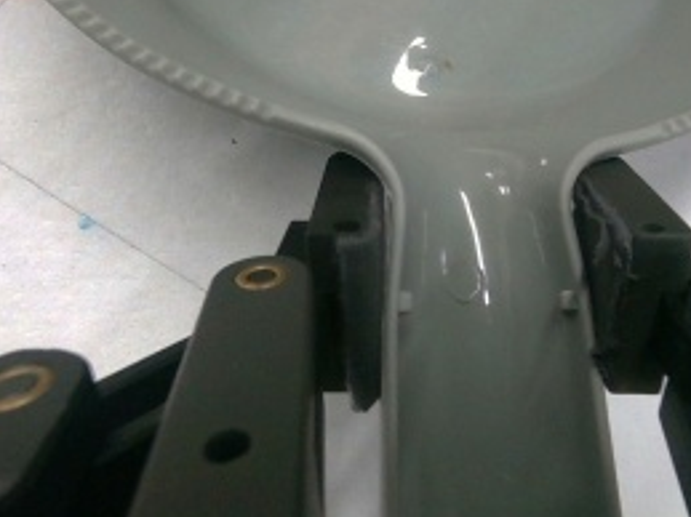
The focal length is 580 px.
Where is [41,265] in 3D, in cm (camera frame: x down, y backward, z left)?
(0.1, -12.4, 5.9)

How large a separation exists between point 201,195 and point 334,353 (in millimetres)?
54

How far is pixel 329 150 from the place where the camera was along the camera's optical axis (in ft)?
0.395

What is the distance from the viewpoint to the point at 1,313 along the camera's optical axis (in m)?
0.122

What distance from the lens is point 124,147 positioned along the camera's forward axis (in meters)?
0.128

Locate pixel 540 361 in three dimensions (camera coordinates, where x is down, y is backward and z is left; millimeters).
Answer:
(16, -87, -30)

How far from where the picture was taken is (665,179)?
0.423ft

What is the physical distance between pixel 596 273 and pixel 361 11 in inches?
2.99

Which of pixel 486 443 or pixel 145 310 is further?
pixel 145 310

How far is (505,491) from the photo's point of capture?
0.265ft

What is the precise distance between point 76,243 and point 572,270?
0.316ft

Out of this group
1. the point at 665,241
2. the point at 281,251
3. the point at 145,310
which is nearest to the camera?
the point at 665,241

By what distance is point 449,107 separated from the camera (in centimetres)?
11.8

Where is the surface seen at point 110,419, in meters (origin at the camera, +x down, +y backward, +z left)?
(0.019, -0.075, 0.028)

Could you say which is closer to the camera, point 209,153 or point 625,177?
point 625,177

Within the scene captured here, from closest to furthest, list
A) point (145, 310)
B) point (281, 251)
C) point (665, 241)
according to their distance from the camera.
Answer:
point (665, 241) < point (281, 251) < point (145, 310)

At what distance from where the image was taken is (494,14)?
0.409 feet

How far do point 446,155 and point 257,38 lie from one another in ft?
0.158

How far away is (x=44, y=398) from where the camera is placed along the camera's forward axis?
64 mm

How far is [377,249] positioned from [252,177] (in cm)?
5.2

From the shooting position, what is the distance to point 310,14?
12.3 cm

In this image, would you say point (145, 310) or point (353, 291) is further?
point (145, 310)
